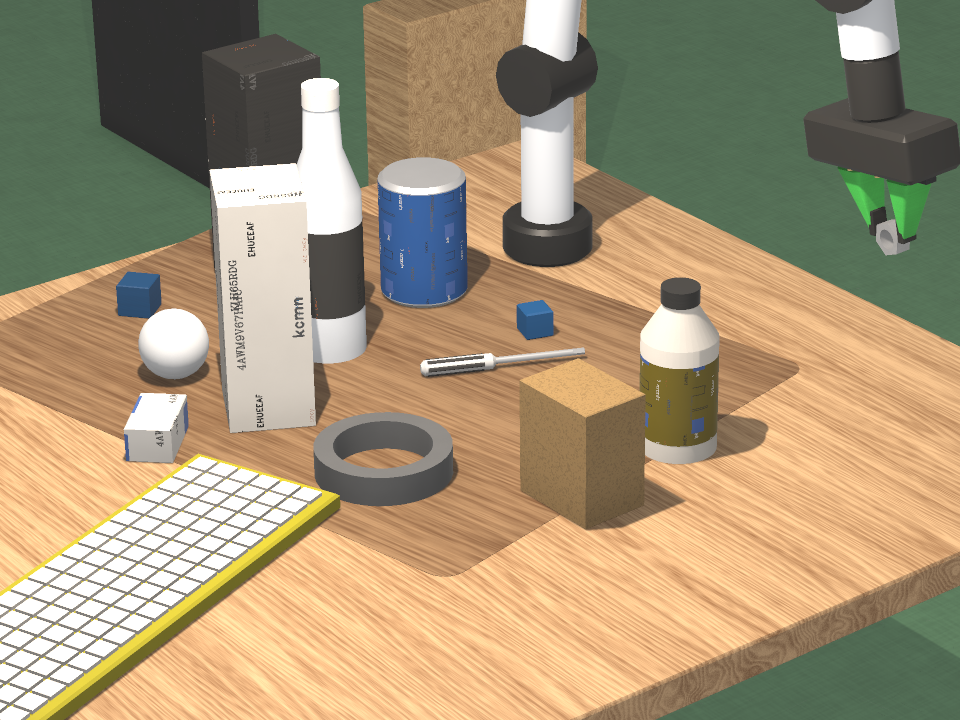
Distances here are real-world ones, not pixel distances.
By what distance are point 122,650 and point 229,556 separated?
0.446ft

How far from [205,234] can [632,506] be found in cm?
62.3

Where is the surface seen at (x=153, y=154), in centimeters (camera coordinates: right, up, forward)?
(-50.7, 31.9, 469.8)

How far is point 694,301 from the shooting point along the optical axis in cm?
226.6

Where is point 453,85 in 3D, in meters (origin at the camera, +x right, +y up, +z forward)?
(-0.037, 0.382, 4.214)

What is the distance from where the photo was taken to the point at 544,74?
2546mm

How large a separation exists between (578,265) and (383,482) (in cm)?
45.2

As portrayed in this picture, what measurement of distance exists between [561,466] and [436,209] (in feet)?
1.222

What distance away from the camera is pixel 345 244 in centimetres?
242.6

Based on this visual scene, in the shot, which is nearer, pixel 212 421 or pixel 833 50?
pixel 212 421

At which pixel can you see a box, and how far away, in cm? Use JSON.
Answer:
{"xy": [263, 297], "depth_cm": 231.3}

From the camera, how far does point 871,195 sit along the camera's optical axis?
2.419 meters

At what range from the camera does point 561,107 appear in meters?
2.581

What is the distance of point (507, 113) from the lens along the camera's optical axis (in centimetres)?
429.3

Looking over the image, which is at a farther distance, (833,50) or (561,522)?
(833,50)

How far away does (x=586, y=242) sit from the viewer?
2.636 meters

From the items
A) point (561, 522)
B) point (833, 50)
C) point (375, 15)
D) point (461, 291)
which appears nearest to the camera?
point (561, 522)

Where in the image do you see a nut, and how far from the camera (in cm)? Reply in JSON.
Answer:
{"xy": [889, 238], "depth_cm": 242.6}

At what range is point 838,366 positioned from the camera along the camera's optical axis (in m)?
2.452
